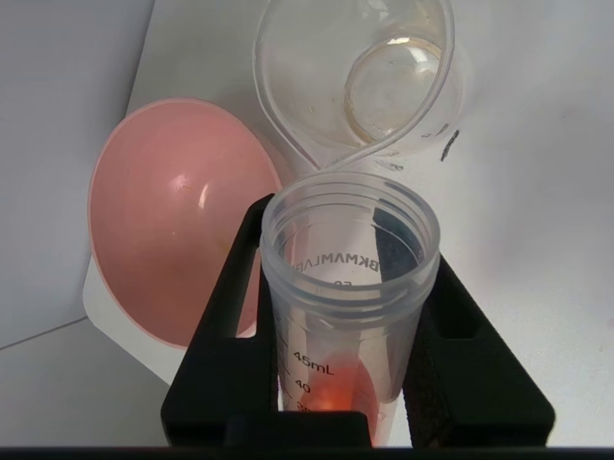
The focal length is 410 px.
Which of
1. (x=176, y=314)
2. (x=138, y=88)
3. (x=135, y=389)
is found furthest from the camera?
(x=135, y=389)

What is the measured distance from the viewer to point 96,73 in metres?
0.299

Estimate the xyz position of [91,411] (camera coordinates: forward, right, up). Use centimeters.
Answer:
(49.5, -26.3, -22.2)

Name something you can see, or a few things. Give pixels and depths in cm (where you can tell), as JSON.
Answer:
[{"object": "clear red-bottomed test tube", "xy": [351, 287]}, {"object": "clear beaker", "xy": [359, 76]}, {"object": "pink bowl", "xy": [176, 217], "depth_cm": 30.6}]

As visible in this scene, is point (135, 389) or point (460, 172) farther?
point (135, 389)

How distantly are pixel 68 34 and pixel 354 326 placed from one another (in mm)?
294

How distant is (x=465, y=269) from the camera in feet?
0.840

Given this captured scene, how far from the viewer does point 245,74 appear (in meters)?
0.294

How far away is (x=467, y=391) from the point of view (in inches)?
2.68

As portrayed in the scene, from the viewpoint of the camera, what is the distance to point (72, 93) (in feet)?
0.952

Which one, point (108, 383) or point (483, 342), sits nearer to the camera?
point (483, 342)

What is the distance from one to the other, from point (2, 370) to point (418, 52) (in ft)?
1.352

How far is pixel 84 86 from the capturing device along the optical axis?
294 millimetres

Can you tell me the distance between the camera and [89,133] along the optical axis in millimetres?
319

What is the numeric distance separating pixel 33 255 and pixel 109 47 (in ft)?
0.573

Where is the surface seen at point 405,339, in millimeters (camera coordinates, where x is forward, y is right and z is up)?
(82, 19, -22)

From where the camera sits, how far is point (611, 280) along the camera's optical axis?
22.7cm

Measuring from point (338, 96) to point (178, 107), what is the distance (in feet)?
0.326
